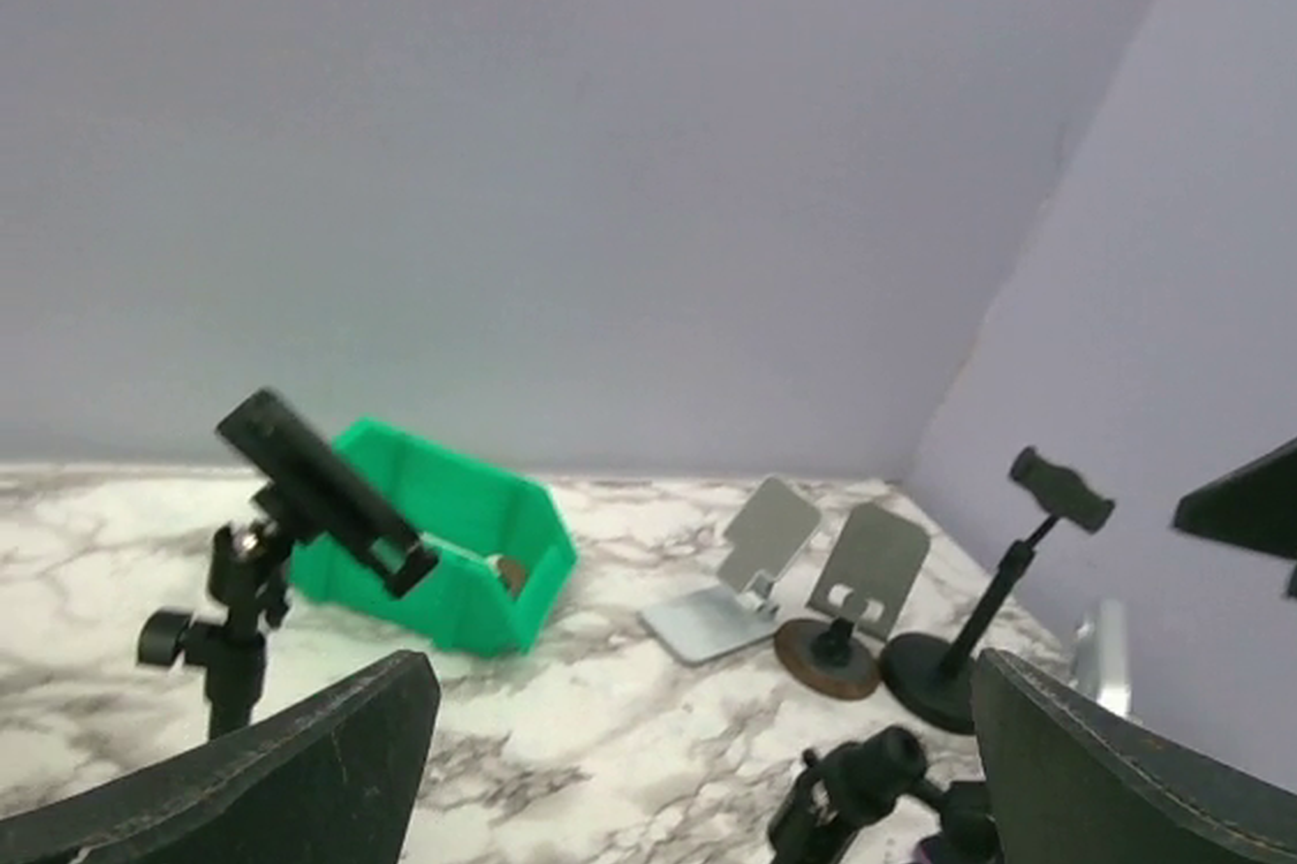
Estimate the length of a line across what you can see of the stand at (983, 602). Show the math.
Physical size ≈ 22.6 cm
Opposite edges: (912, 713), (1068, 471)
Size in pixels = √((1068 − 912)² + (713 − 471)²) = 288 px
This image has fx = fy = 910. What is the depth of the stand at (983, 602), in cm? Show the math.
Depth = focal length × physical size ÷ size in pixels = 910 × 22.6 ÷ 288 = 71.4 cm
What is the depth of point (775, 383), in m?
0.91
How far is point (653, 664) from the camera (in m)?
0.67
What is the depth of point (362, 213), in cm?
61.5
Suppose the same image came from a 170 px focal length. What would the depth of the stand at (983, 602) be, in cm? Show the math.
Depth = focal length × physical size ÷ size in pixels = 170 × 22.6 ÷ 288 = 13.3 cm
